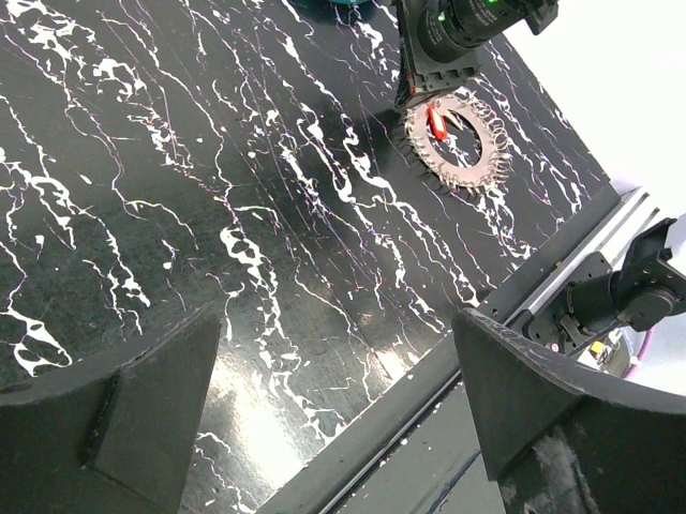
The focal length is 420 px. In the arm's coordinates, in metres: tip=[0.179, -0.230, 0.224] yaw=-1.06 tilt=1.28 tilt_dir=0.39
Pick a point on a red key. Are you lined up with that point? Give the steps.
Red key: pixel (440, 129)
Where the gripper would land if it went straight down: (233, 377)
Gap right in the picture ≈ 0.215 m
Gap up in the picture ≈ 0.310 m
Picture right, in the arm's axes = (cos(yaw), sin(yaw)) = (cos(-1.06), sin(-1.06)) = (0.489, -0.872)
Picture up, in the arm's axes = (-sin(yaw), cos(yaw)) = (0.872, 0.489)
Move = gap right · picture right + gap up · picture up = 0.215 · (0.489, -0.872) + 0.310 · (0.872, 0.489) = (0.375, -0.036) m
Goal = tip + move = (0.179, -0.230) + (0.375, -0.036) = (0.554, -0.266) m
Length of the move = √(0.375² + (-0.036)²) = 0.377 m
Lined up (within 0.02 m)? 0.377 ≥ 0.02, so no
